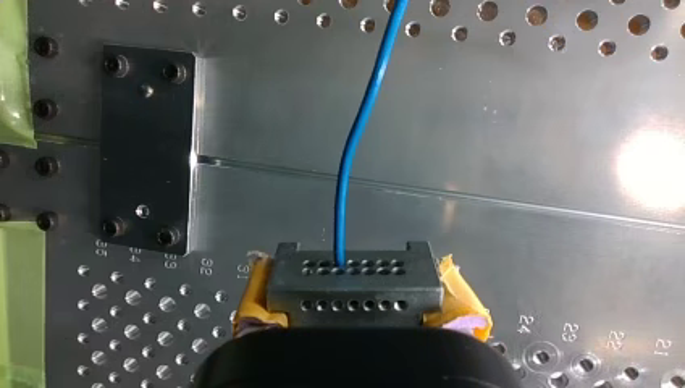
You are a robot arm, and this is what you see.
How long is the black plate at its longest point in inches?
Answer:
3.9
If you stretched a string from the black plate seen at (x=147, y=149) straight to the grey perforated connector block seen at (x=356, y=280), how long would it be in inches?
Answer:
6.6
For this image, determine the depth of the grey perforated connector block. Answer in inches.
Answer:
4.6
